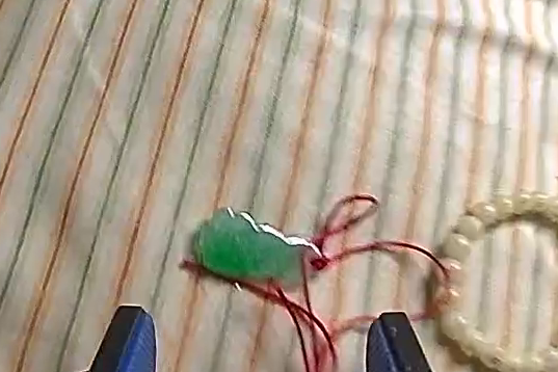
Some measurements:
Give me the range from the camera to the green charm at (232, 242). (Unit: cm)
16.1 cm
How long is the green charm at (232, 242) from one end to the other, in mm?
29 mm
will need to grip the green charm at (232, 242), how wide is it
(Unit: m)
0.016 m
